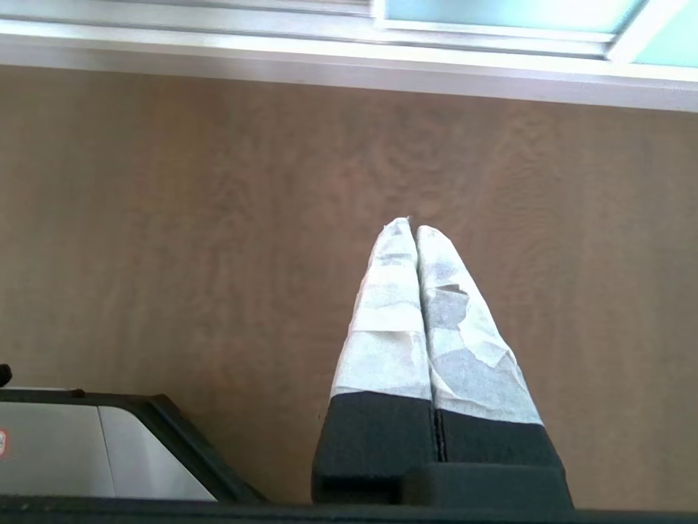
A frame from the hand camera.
How far away from the viewer does pixel (131,407) sit?
1) 93 centimeters
2) 42 centimeters

2)

Estimate depth: pixel (408,170).
1) 102 centimeters
2) 32 centimeters
3) 69 centimeters
4) 47 centimeters

3)

distance camera pixel (512,291)
1) 45 centimeters
2) 21 centimeters
3) 31 centimeters
4) 66 centimeters

4)

What's the distance from my viewpoint to pixel (624,50)?
1) 59 centimeters
2) 120 centimeters

1)

